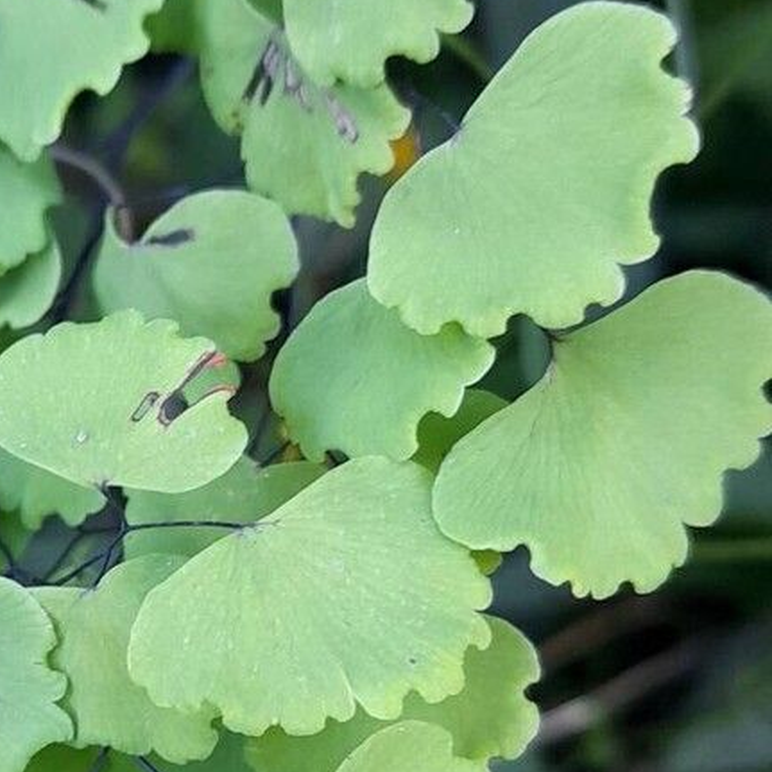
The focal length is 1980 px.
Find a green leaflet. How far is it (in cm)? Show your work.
Location: (316, 608)
Endpoints: (133, 676), (470, 557)
Apparent size = √((470 − 133)² + (676 − 557)²) = 357 px
Physical size ≈ 2.0 cm
Distance = focal length × physical size ÷ apparent size = 1980 × 2.0 ÷ 357 = 11.1 cm
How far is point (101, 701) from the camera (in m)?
0.117
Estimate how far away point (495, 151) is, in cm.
11.3
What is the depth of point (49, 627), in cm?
11.7
